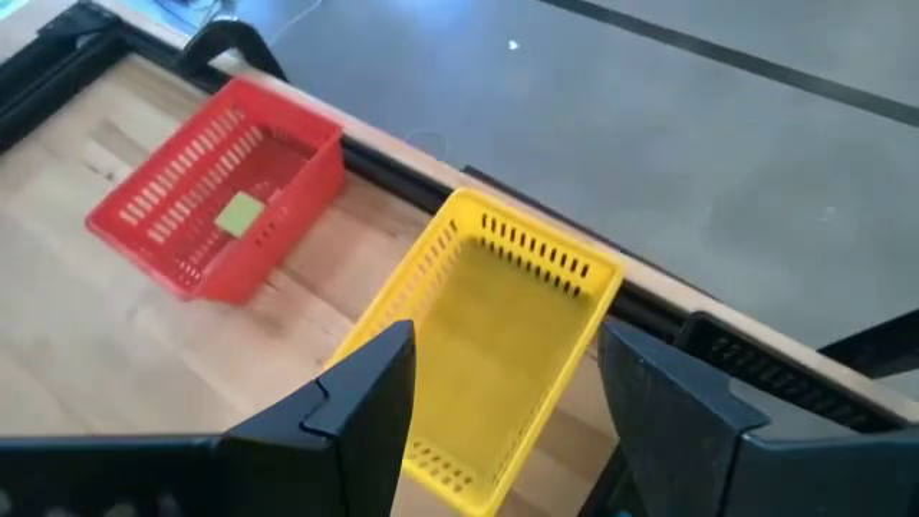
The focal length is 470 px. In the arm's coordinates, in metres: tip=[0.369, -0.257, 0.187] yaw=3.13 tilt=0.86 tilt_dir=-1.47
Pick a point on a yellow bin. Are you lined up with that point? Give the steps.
Yellow bin: at (494, 345)
Spot straight below the gripper: (522, 429)
Offset right in the picture ≈ -0.016 m
Offset up in the picture ≈ 0.060 m
Picture right, in the arm's axes = (cos(yaw), sin(yaw)) = (cos(3.13), sin(3.13)) = (-1.000, 0.012)
Picture up, in the arm's axes = (-sin(yaw), cos(yaw)) = (-0.012, -1.000)
Move = offset right × picture right + offset up × picture up = -0.016 × (-1.000, 0.012) + 0.060 × (-0.012, -1.000) = (0.015, -0.060) m
New position = tip + move = (0.369, -0.257) + (0.015, -0.060) = (0.384, -0.317) m
Length of the move = √(0.015² + (-0.060)²) = 0.062 m
Lined up (within 0.02 m)? 0.062 ≥ 0.02, so no
